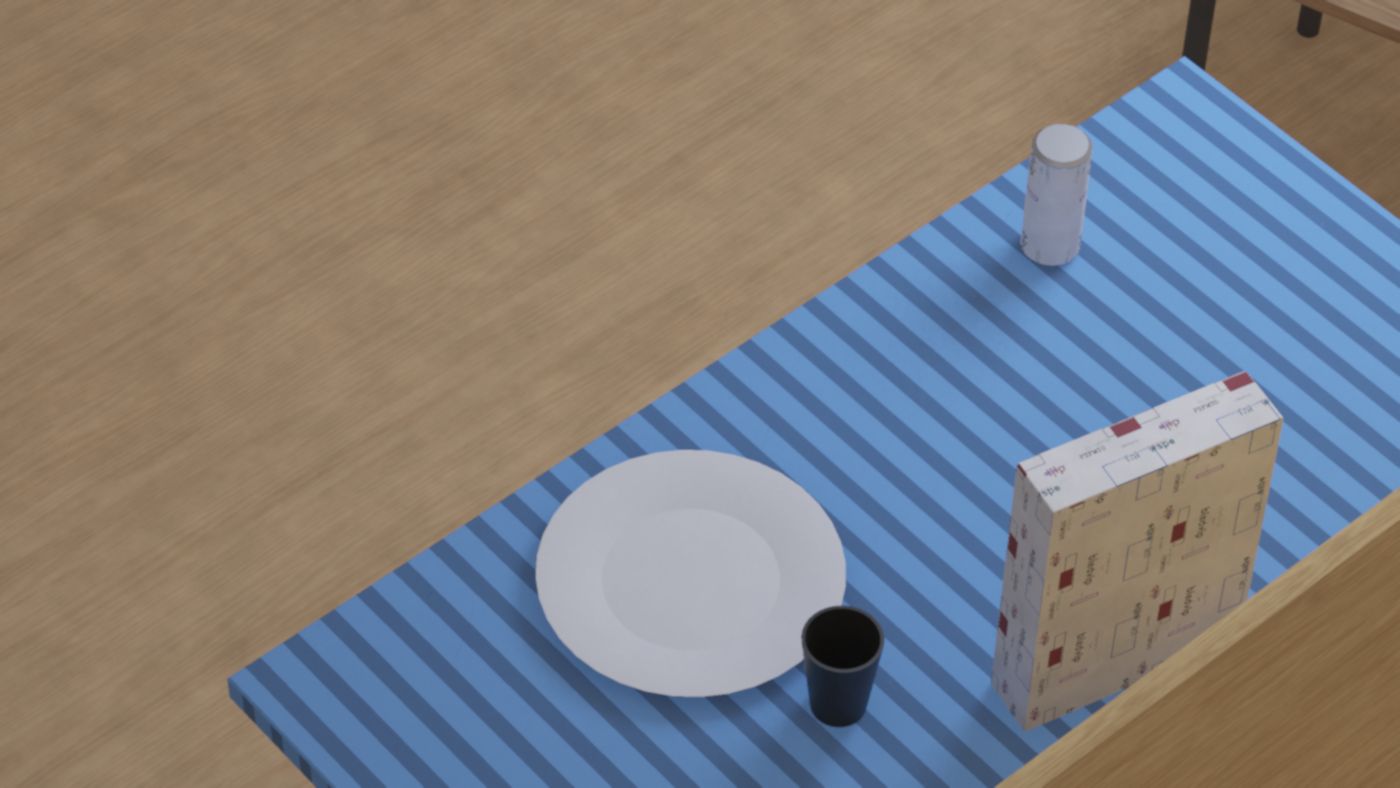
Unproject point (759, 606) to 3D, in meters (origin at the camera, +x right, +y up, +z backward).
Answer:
(0.049, -0.175, -3.209)

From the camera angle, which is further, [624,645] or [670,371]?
[670,371]

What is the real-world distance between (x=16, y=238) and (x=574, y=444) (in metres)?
0.72

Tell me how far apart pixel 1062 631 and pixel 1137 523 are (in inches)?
4.68

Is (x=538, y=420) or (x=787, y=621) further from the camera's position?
(x=538, y=420)

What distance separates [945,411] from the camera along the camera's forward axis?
3.35 meters

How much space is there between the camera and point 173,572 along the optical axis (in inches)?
165.26

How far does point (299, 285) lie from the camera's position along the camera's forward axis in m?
4.46

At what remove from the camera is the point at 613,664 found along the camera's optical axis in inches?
124.32

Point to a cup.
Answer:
(841, 663)

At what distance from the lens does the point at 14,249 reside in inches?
176.99

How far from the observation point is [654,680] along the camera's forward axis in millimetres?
3148

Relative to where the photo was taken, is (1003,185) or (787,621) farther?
(1003,185)

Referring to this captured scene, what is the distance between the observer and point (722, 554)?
3.24 m

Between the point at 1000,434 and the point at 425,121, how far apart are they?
1.47 m

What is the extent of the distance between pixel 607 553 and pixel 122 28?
171.3 centimetres

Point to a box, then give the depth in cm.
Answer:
[1131, 546], 300.7 cm

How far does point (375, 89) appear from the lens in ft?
15.32

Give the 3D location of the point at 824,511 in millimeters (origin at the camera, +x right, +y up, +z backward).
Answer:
(105, -99, -3279)
